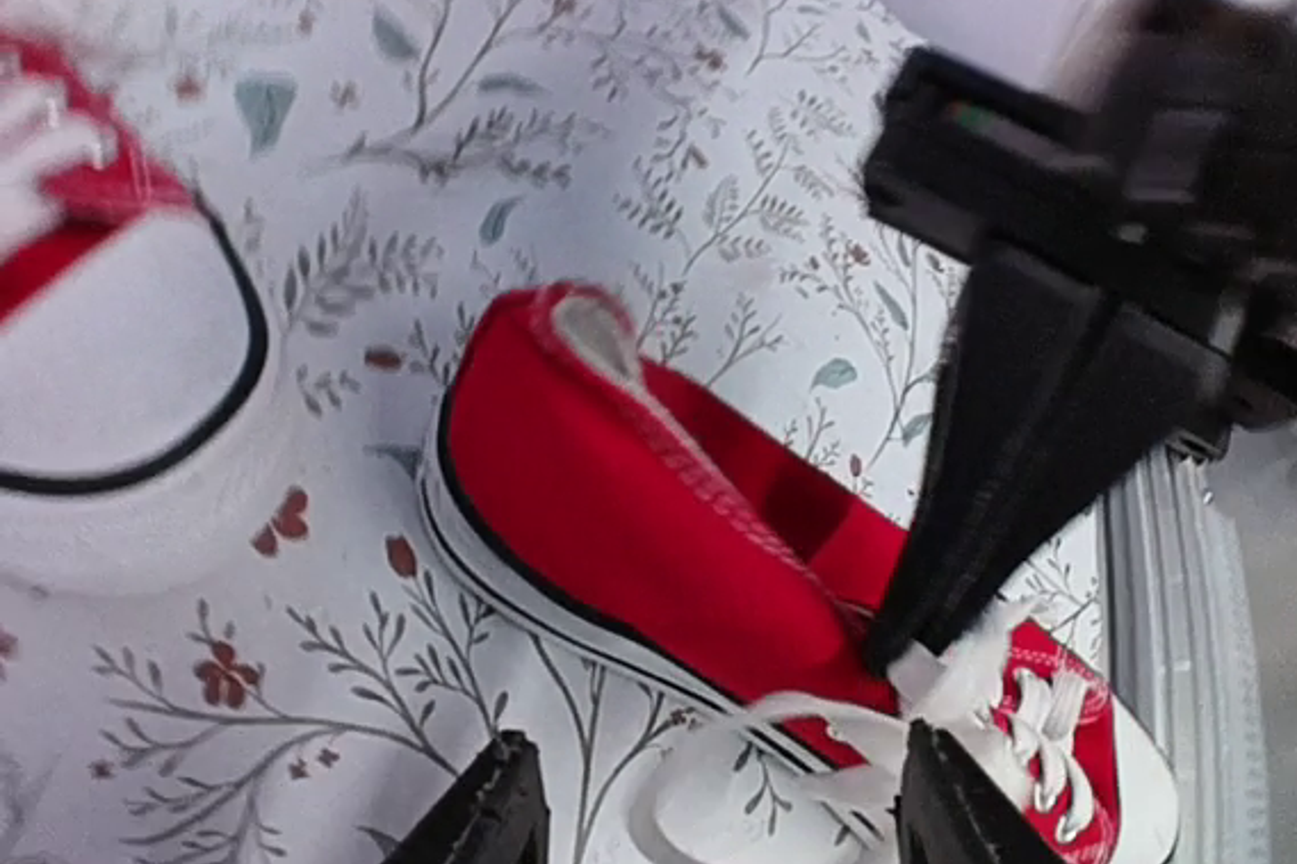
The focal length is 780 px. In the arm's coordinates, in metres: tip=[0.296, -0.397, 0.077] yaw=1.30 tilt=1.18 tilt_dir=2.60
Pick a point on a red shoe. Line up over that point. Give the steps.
Red shoe: at (625, 516)
Where the gripper would land: (540, 804)
Gap right in the picture: about -0.007 m (measured in the arm's xy plane; from this camera angle, the point appears right of the landing spot)
Gap up in the picture: about 0.046 m
Picture right, in the arm's axes = (cos(yaw), sin(yaw)) = (cos(1.30), sin(1.30)) = (0.267, 0.964)
Picture up, in the arm's axes = (-sin(yaw), cos(yaw)) = (-0.964, 0.267)
Move = gap right * picture right + gap up * picture up = -0.007 * (0.267, 0.964) + 0.046 * (-0.964, 0.267) = (-0.046, 0.006) m
Goal = tip + move = (0.296, -0.397) + (-0.046, 0.006) = (0.250, -0.391) m
Distance to move = sqrt((-0.046)^2 + 0.006^2) = 0.046 m
Lined up to begin with (within 0.02 m)? 0.046 >= 0.02, so no
